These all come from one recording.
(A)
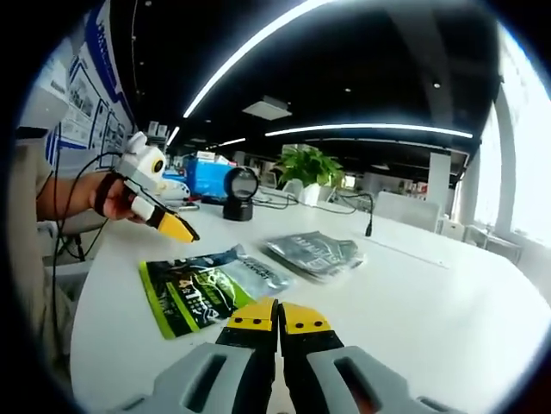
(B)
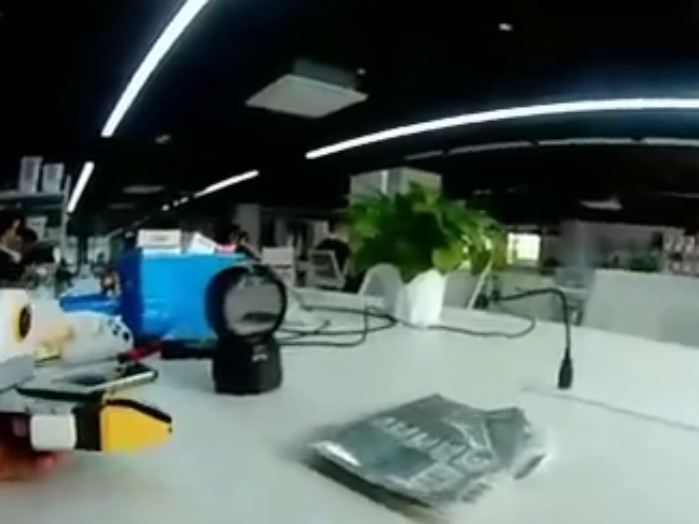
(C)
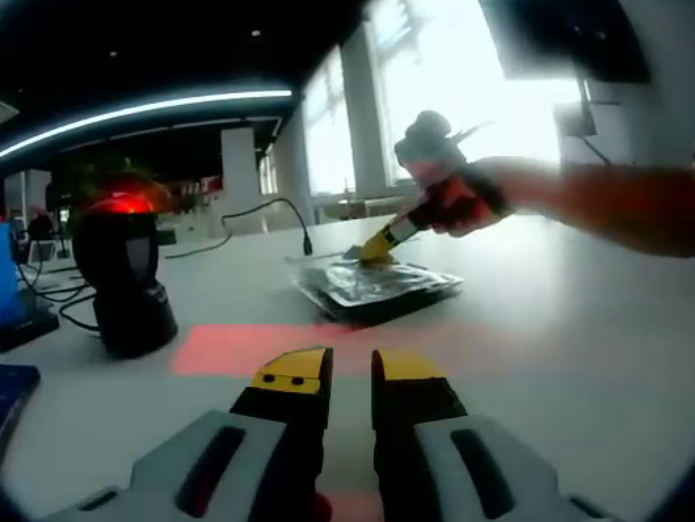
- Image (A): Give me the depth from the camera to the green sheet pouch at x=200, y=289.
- 0.16 m.
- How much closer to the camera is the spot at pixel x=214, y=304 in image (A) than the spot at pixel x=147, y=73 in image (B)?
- 3.57 m.
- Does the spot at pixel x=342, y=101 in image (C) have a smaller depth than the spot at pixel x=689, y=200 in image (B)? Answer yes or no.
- Yes.
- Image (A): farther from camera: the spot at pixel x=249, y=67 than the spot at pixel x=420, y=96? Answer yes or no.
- Yes.
